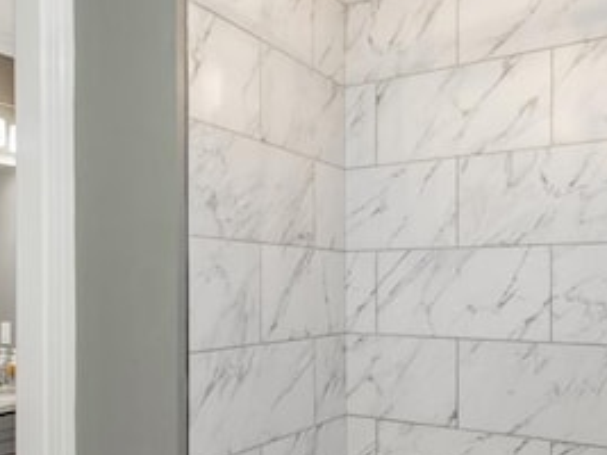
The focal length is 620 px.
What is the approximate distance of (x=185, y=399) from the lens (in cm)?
153

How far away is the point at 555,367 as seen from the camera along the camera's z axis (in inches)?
70.4

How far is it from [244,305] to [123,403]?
41 cm

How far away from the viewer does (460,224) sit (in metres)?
2.01

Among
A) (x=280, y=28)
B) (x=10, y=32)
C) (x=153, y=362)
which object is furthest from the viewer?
(x=10, y=32)

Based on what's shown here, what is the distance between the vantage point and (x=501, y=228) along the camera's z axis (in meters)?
1.93

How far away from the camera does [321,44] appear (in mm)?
2192

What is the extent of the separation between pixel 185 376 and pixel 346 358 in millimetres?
812

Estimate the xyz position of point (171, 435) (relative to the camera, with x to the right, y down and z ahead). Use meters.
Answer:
(-0.32, 0.52, 1.52)

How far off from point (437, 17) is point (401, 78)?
9.1 inches

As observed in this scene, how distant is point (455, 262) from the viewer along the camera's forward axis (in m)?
2.00

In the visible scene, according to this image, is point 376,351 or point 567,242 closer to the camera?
point 567,242

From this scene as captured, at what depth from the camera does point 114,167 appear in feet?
5.52

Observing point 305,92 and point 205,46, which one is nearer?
point 205,46

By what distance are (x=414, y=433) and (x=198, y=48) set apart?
4.53 feet

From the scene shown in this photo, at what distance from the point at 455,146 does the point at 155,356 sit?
3.82 feet

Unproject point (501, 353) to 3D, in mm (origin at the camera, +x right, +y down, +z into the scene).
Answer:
(630, 404, 1888)

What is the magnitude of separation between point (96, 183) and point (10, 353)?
221 cm

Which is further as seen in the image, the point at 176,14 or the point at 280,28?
the point at 280,28

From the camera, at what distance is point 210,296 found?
5.38 feet

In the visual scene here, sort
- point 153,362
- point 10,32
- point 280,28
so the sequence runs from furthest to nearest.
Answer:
point 10,32 → point 280,28 → point 153,362

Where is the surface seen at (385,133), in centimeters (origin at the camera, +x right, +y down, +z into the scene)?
(30, -32, 220)

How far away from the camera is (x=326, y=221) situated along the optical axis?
2.14m
